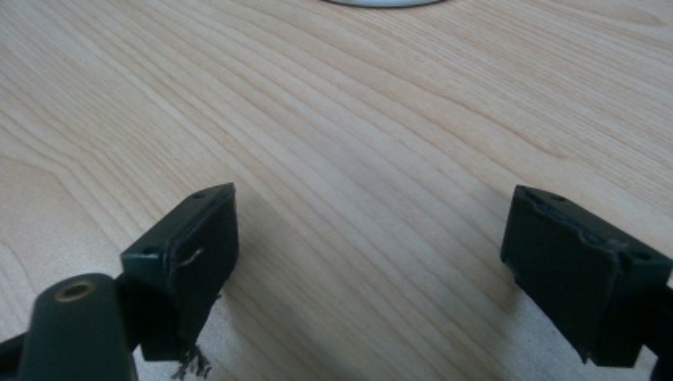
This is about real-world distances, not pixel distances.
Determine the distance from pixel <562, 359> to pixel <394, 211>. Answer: 7.5 centimeters
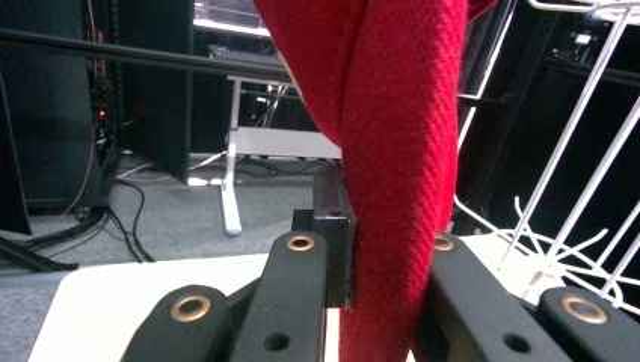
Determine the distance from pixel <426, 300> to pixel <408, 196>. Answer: 2.3 centimeters
